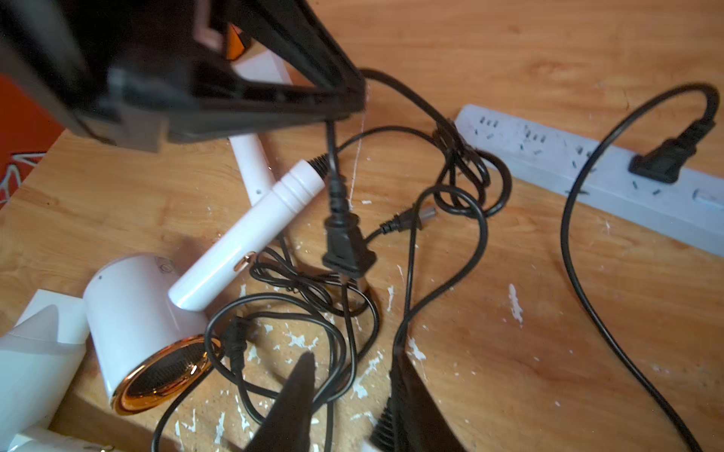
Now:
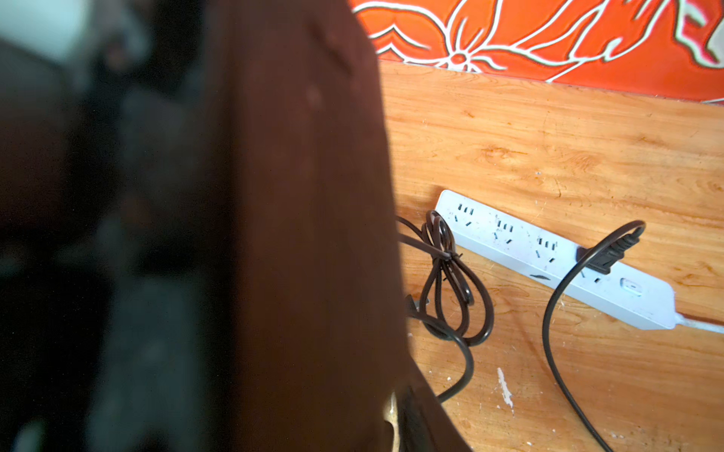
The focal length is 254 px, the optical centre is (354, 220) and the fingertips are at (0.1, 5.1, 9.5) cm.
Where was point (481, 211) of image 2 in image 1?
[508, 122]
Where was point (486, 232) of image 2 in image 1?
[510, 144]
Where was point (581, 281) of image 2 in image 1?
[632, 193]
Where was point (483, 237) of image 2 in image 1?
[506, 149]
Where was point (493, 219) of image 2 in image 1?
[522, 129]
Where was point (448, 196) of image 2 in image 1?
[469, 110]
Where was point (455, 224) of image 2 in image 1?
[474, 137]
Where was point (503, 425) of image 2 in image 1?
[508, 338]
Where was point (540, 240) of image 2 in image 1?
[580, 149]
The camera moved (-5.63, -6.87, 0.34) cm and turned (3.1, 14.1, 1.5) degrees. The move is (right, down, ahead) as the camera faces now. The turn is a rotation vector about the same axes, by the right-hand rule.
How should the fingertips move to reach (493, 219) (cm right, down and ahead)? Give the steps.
Same point in image 1: (522, 129)
Lens distortion: small, but non-square pixels can throw off triangulation
Depth ≈ 27.6 cm
Right of the camera = (x - centre x) × depth / focal length = (493 - 354) × 27.6 / 254 = 15.1 cm
Down from the camera = (y - centre y) × depth / focal length = (219 - 220) × 27.6 / 254 = -0.1 cm
Offset = (right, down, depth) - fingertips = (15.1, -0.1, 27.6) - (0.1, 5.1, 9.5) = (15.0, -5.2, 18.1) cm
Between the fingers? no
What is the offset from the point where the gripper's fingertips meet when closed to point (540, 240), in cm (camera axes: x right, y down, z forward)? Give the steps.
Same point in image 1: (580, 149)
Lens distortion: small, but non-square pixels can throw off triangulation
Depth ≈ 26.5 cm
Right of the camera ≈ 19.5 cm
Down from the camera ≈ 1.9 cm
Offset = (right, down, depth) - fingertips = (19.5, 1.9, 26.5) - (0.1, 5.1, 9.5) = (19.4, -3.2, 17.0) cm
Between the fingers? no
